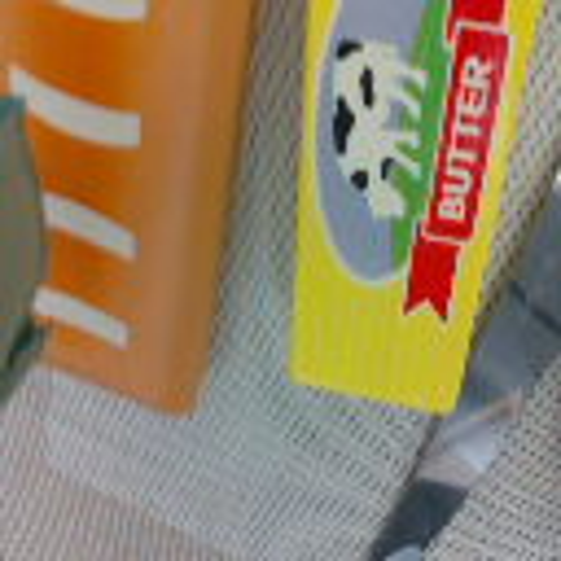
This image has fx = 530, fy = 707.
Where along the depth axis is the orange ridged biscuit block @ <120, 186>, counting from the camera in inches?
The camera is 4.2 inches from the orange ridged biscuit block @ <120, 186>.

What's the distance to the point at <89, 159> from the camera position in inches?
4.2 inches, roughly.

I want to know how far the point at <466, 142> is from the camera. (Unit: inches)
Close to 3.8 inches.

Please tell me the depth of the point at <107, 120> as seen from the camera. (Unit: inches)
It's 4.1 inches away.

Distance of the point at <107, 177> from the lens in inches?
Its depth is about 4.2 inches.

